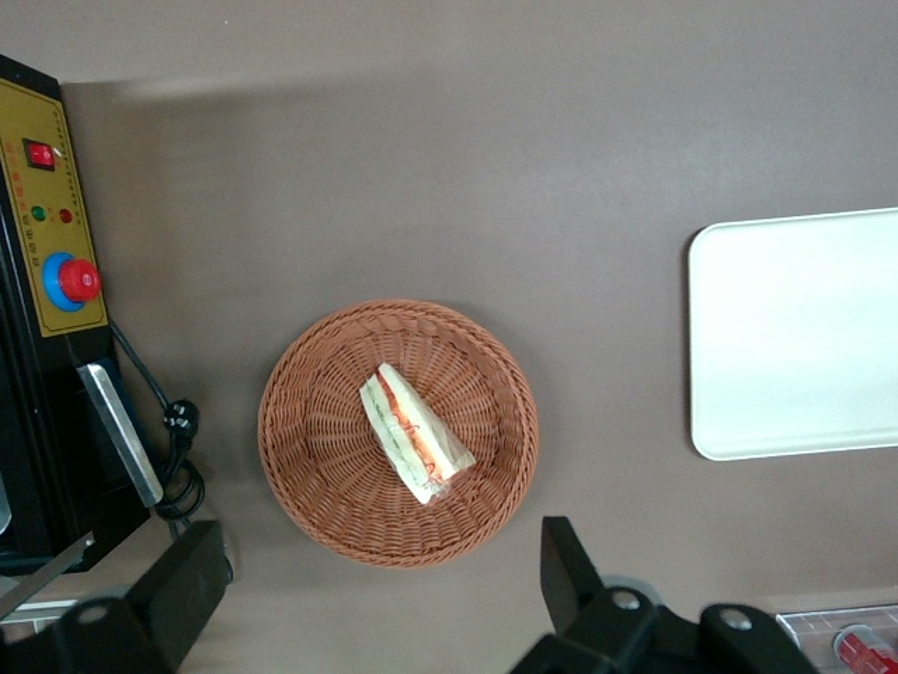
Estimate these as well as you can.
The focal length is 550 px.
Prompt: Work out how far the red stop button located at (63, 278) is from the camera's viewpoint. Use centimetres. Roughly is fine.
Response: 52 centimetres.

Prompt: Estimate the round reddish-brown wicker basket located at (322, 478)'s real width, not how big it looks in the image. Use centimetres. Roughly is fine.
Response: 29 centimetres.

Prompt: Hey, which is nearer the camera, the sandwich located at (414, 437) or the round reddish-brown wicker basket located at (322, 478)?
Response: The sandwich.

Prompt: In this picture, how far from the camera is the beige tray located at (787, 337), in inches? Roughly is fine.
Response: 24 inches.

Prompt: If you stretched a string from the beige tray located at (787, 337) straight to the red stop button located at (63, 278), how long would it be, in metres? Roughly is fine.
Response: 0.75 metres.

